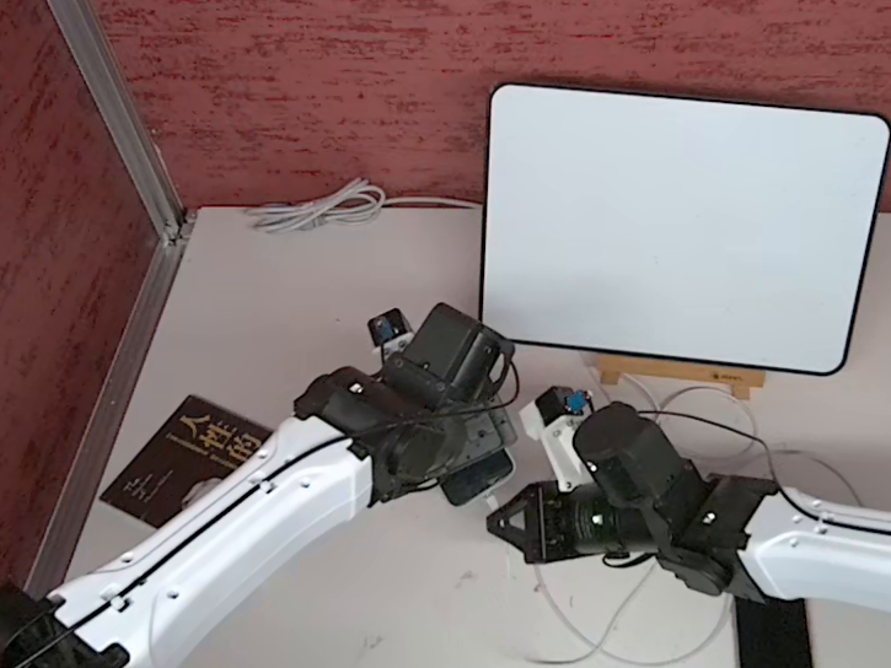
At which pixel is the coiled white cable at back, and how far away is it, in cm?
(273, 217), 119.3 cm
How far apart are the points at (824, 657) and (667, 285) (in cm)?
40.2
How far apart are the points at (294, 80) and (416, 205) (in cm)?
24.1
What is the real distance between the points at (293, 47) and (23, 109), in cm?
29.5
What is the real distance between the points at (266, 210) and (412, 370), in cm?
64.9
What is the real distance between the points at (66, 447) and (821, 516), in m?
0.864
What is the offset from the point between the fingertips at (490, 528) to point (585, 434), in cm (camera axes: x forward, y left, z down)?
-13.5, -8.3, -10.8
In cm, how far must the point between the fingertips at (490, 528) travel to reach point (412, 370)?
25.0
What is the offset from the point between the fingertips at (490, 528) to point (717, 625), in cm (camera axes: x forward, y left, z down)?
5.7, -21.9, 11.1
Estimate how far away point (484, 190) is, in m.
0.967
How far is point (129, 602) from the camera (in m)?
0.443
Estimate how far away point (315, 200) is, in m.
1.209
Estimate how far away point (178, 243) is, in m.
1.231
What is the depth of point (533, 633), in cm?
87.4
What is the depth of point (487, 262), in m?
0.993
